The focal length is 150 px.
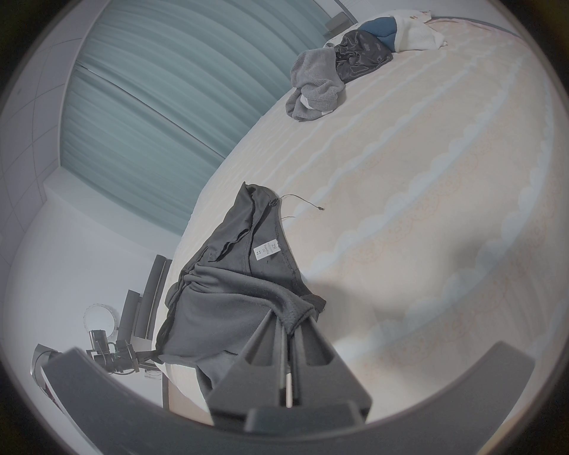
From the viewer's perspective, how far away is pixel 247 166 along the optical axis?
47.9cm

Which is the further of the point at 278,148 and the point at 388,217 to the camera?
the point at 278,148

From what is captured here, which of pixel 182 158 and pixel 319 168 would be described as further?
pixel 182 158

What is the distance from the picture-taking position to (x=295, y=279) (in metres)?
0.149

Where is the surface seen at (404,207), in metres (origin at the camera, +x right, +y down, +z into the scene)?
(0.099, -0.016, 0.105)

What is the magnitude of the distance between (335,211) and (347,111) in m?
0.207

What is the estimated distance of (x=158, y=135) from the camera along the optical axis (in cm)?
112.8

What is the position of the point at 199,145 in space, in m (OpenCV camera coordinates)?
(-0.849, -0.829, 1.323)

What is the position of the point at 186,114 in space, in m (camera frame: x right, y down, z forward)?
(-0.878, -1.018, 1.050)

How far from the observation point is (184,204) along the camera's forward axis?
1880 millimetres

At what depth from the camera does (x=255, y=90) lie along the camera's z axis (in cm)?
102.0

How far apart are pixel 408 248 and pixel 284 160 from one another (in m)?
0.272

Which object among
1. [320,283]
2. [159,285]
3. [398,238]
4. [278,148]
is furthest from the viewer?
[159,285]

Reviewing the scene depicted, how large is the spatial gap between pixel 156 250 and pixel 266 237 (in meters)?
2.591

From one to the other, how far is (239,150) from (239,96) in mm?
713

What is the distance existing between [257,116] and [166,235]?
2.225 metres

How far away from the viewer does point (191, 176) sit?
1.577m

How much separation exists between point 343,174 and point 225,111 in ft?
4.812

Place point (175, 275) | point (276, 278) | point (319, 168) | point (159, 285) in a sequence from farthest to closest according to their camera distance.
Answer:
point (159, 285)
point (175, 275)
point (319, 168)
point (276, 278)

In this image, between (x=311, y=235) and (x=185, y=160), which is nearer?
(x=311, y=235)

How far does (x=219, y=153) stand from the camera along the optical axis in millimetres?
1429

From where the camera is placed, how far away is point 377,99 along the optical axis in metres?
0.176

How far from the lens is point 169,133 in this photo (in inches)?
45.23
